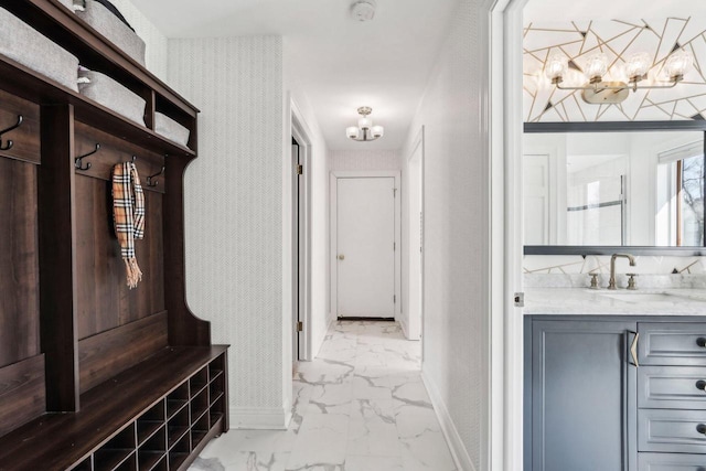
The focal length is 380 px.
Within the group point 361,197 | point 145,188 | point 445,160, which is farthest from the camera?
point 361,197

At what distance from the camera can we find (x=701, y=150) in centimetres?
215

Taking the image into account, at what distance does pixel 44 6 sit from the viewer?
1.12 meters

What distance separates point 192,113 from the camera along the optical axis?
7.07 ft

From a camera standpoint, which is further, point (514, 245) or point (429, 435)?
point (429, 435)

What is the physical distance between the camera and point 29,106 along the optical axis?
4.22 ft

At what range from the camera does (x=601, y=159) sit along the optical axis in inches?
87.7

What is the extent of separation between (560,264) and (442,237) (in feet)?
2.28

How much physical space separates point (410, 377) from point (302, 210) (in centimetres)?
173

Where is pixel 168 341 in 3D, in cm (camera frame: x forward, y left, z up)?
(216, 106, -61)

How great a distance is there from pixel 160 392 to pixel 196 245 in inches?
36.6

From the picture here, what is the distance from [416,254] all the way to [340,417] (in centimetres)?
220

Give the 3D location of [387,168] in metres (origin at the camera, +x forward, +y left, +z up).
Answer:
(5.03, -0.47, 0.90)

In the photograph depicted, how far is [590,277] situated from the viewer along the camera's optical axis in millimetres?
2150

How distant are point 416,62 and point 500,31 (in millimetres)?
1055

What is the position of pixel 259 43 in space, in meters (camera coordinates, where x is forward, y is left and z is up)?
(2.23, 0.55, 1.14)

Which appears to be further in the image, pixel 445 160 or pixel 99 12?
pixel 445 160

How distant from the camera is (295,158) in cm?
344

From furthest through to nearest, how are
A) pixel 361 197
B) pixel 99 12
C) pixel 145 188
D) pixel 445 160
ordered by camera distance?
pixel 361 197
pixel 445 160
pixel 145 188
pixel 99 12

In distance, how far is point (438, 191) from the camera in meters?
2.58

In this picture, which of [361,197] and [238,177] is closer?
[238,177]

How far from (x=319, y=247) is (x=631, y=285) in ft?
8.86

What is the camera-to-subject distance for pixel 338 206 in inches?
201
